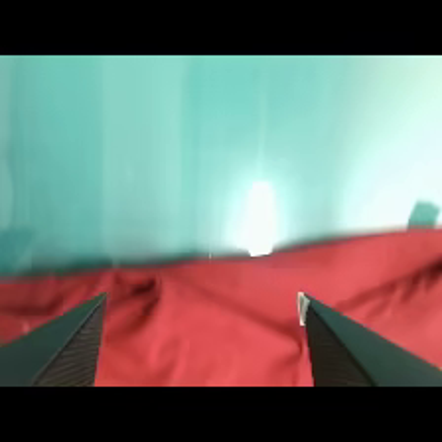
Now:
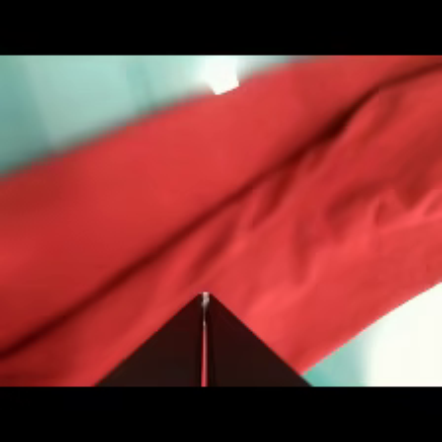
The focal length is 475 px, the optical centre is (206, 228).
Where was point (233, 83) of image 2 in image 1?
[404, 221]
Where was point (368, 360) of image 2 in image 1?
out of view
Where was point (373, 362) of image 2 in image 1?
out of view
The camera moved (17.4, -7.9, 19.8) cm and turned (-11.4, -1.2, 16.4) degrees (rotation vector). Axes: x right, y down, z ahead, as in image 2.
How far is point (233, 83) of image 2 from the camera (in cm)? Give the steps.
Match in image 1: (404, 221)
Lens distortion: small
Without the rotation = (404, 221) rotated by (11.4, 1.2, -16.4) degrees = (399, 65)
Parallax in x = 399 - 233 = 166 px
Pixels from centre = 399 - 206 = 193 px
Depth = (focal length * move right - pixels from centre * move ahead) / parallax = (475 * 17.4 - 193 * 19.8) / 166 = (8265 - 3821.4) / 166 = 4443.6 / 166 = 26.8 cm
